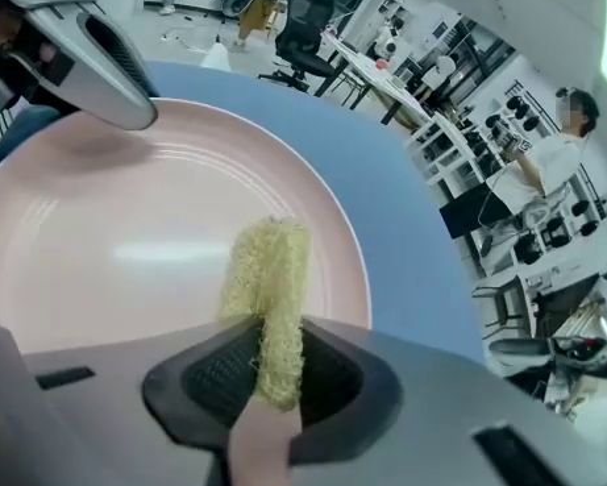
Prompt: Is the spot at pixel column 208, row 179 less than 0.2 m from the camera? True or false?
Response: true

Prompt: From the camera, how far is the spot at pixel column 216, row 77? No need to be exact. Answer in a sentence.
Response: The spot at pixel column 216, row 77 lies at roughly 0.18 m from the camera.

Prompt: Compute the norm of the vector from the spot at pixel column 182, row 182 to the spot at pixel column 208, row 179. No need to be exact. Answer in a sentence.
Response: The distance of the spot at pixel column 182, row 182 from the spot at pixel column 208, row 179 is about 0.02 m.

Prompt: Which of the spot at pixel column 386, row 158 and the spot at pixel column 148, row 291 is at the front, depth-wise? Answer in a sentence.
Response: The nearer to the camera, of the spot at pixel column 386, row 158 and the spot at pixel column 148, row 291, is the spot at pixel column 148, row 291.

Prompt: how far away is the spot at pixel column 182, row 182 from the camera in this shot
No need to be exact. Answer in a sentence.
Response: In this image, the depth of the spot at pixel column 182, row 182 is roughly 0.12 m.

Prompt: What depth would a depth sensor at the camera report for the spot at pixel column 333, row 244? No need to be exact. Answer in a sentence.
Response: The camera is separated from the spot at pixel column 333, row 244 by 0.14 m.

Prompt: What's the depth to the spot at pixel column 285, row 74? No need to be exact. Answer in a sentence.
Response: Seen from the camera, the spot at pixel column 285, row 74 lies at a depth of 1.60 m.

